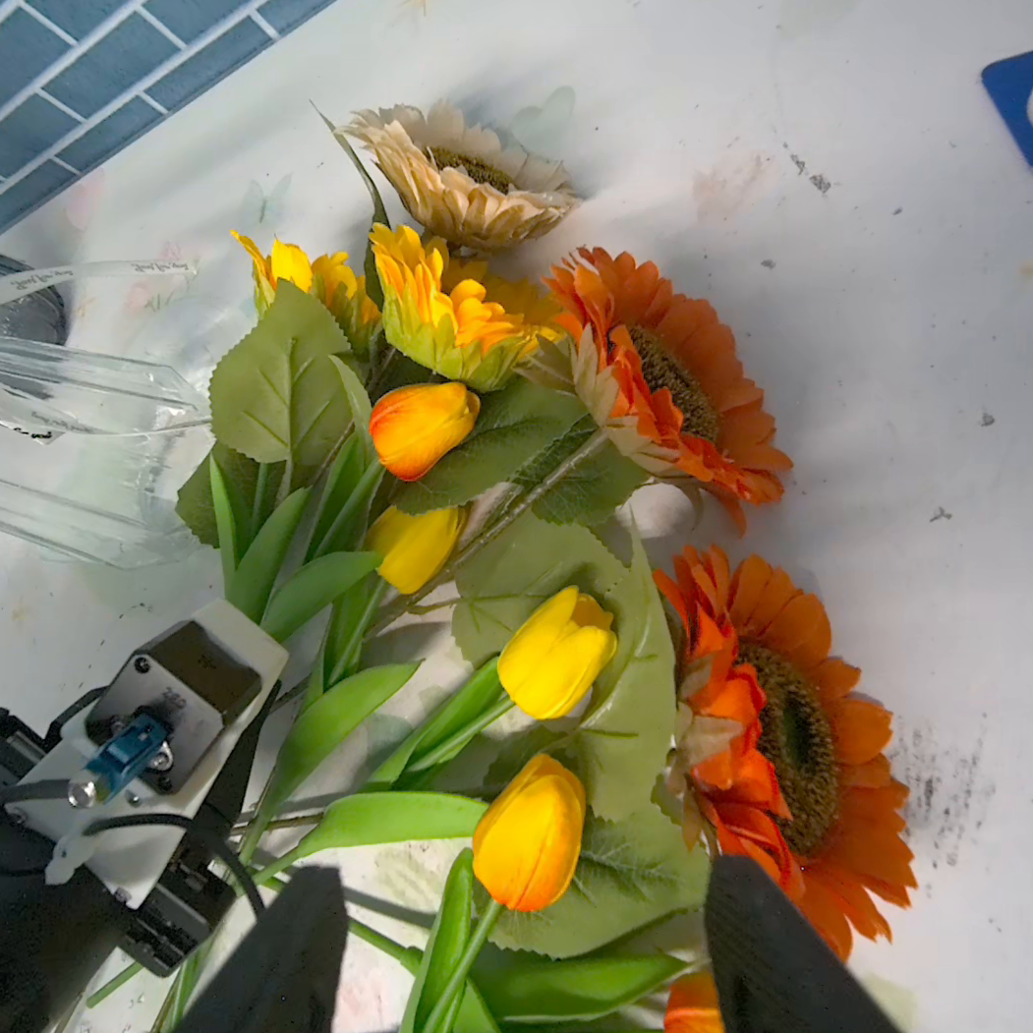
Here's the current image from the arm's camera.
The true width of the orange tulip at (x=422, y=416) is 4 cm.
